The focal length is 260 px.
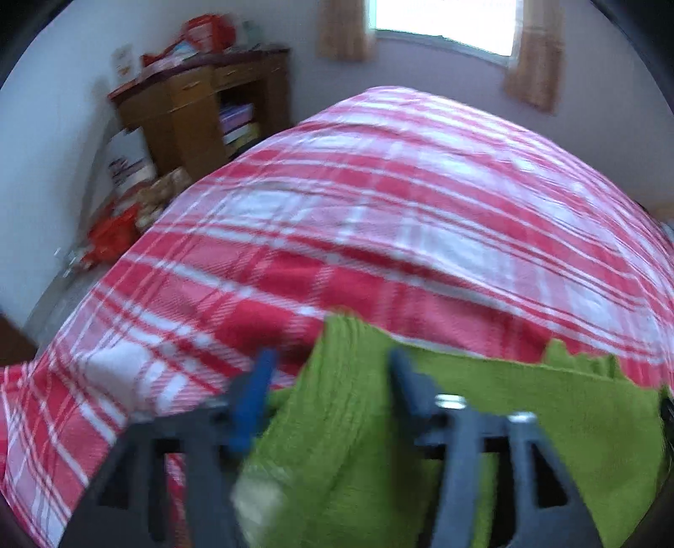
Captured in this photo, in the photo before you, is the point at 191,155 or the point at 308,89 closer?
the point at 191,155

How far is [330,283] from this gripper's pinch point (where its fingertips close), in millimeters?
40

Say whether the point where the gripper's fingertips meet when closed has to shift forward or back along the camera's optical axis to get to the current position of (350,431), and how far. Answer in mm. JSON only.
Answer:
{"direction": "back", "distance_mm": 43}

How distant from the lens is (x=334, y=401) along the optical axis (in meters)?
0.094

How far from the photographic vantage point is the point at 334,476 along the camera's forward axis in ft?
0.250

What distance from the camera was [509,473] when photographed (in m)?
0.043

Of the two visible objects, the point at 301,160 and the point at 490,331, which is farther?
the point at 301,160

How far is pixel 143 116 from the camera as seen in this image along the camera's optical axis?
845 mm

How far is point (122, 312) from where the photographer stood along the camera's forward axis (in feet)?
0.436

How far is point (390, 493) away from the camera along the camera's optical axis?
0.241ft

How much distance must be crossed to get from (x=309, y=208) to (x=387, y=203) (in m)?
0.065

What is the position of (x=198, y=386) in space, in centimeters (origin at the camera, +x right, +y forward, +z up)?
(-6.1, 10.4, -4.7)

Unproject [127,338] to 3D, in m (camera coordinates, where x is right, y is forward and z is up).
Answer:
(-0.119, 0.116, -0.031)

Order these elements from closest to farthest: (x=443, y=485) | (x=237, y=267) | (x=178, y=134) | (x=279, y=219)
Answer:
1. (x=443, y=485)
2. (x=237, y=267)
3. (x=279, y=219)
4. (x=178, y=134)

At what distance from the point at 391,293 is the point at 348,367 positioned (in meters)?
0.058

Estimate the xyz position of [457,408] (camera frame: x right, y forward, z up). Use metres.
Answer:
(0.041, 0.068, -0.039)

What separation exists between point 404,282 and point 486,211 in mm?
145

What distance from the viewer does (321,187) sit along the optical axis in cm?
21.8

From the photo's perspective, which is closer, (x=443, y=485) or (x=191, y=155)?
(x=443, y=485)

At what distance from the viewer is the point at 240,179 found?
0.796ft

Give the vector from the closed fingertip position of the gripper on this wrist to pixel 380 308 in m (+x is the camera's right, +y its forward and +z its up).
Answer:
(0.028, 0.008, 0.023)

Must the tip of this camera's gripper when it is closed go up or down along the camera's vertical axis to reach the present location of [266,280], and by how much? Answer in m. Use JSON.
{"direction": "up", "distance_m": 0.038}

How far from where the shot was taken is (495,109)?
1.147 m

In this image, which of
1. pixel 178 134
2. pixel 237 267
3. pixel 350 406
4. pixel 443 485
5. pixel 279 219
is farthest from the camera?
pixel 178 134

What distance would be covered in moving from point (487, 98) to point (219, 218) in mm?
1888

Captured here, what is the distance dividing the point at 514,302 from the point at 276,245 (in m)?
0.169

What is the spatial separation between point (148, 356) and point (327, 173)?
216 mm
